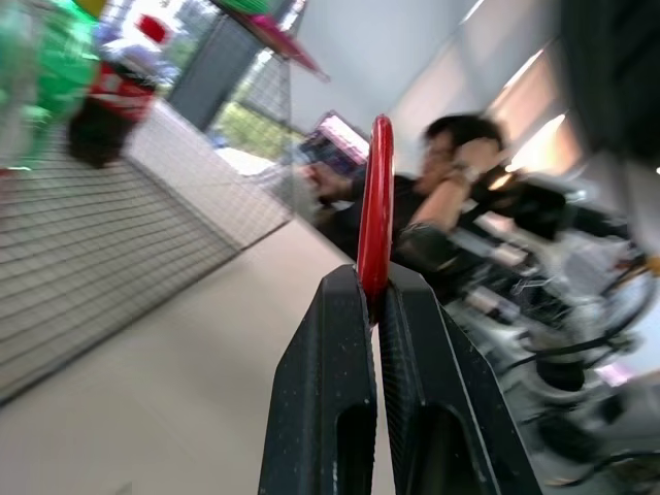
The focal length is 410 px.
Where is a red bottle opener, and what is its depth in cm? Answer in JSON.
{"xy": [375, 196], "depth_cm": 8.4}
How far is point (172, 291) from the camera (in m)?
0.333
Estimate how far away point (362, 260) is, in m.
0.084
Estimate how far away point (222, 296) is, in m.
0.377
